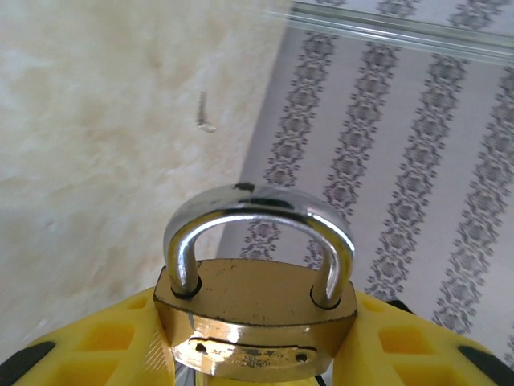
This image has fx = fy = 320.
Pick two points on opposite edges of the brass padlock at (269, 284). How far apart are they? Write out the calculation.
Actual size ≈ 5.2 cm
Opposite edges: (161, 271), (354, 295)
Size in pixels = √((354 - 161)² + (295 - 271)²) = 194 px
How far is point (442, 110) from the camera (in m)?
0.636
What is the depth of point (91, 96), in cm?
20.6
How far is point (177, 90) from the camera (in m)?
0.309
